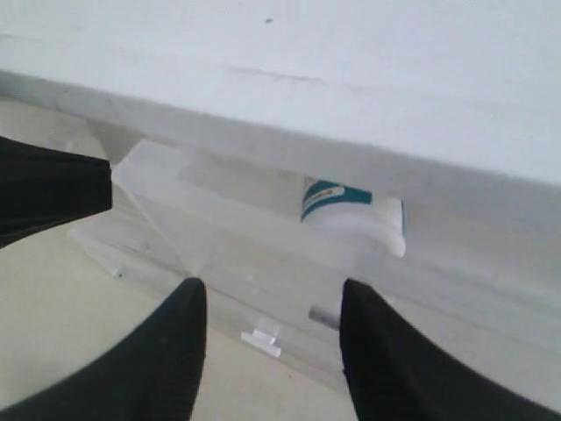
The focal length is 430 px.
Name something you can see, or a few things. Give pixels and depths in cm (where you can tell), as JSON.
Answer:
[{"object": "small white tab handle", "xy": [260, 341], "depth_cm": 30.5}, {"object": "bottle", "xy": [353, 213]}]

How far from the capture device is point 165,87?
0.138 metres

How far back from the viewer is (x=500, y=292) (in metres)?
0.150

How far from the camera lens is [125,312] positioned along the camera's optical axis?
0.384 meters

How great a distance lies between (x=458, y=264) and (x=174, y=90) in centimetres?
11.2

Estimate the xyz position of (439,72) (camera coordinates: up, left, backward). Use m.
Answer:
(0.031, -0.041, -0.112)

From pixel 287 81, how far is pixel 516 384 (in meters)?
0.171

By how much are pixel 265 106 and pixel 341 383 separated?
0.242 meters

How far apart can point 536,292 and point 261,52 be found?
11.7cm

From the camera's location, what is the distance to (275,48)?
0.443ft

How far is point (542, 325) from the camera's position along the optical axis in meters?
0.149

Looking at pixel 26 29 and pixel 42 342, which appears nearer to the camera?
pixel 26 29

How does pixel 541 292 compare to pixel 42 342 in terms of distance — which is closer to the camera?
pixel 541 292

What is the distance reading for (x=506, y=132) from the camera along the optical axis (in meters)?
0.092

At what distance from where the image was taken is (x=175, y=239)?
0.255 meters

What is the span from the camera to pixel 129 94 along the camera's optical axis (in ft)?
0.463

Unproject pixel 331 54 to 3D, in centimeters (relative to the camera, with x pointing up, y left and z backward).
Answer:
(4.0, -1.5, -12.6)

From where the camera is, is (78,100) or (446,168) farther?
(78,100)
